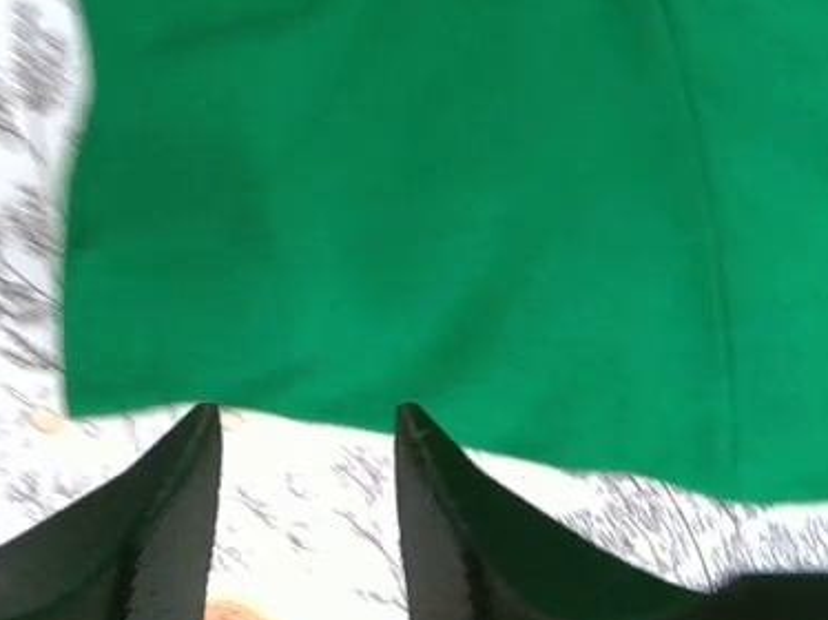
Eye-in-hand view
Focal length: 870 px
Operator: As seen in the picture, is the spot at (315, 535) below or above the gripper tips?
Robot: below
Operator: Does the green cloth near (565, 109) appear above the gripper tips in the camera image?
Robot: yes
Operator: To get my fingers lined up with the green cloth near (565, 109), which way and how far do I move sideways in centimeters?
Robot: right by 5.3 centimeters
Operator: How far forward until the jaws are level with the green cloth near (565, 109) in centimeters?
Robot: 6.6 centimeters
